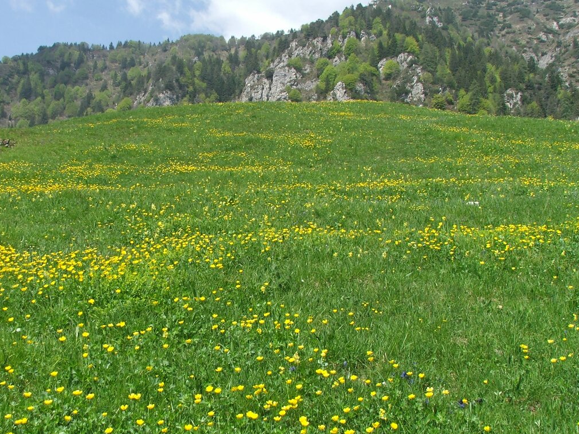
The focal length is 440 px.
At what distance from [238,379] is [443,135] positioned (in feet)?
77.5

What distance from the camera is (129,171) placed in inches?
764

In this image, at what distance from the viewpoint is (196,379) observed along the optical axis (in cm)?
456

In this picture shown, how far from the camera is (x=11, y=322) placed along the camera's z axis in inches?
224

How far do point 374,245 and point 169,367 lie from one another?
16.7 feet

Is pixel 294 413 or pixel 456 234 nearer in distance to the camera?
pixel 294 413

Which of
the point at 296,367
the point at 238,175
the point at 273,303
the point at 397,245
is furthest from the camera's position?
the point at 238,175

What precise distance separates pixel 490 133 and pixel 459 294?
75.4 feet

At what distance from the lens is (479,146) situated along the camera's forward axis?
23.5 m

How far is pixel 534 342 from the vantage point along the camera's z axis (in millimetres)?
5261

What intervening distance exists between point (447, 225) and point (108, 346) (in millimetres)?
7937

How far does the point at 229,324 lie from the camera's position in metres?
5.73

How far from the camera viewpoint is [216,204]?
39.9 feet

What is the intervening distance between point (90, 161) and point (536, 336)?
67.2 ft

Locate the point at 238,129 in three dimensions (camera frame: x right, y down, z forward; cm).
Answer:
(-326, -563, 2818)

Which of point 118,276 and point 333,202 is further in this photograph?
point 333,202

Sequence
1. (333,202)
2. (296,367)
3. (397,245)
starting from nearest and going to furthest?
(296,367), (397,245), (333,202)

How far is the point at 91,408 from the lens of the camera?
155 inches

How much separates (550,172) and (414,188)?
23.6 ft

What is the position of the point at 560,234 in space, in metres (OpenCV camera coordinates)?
(5.35, 0.35, 9.08)

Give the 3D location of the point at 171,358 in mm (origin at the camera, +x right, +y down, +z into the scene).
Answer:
(-1345, 1610, 4949)

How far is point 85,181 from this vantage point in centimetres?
1766
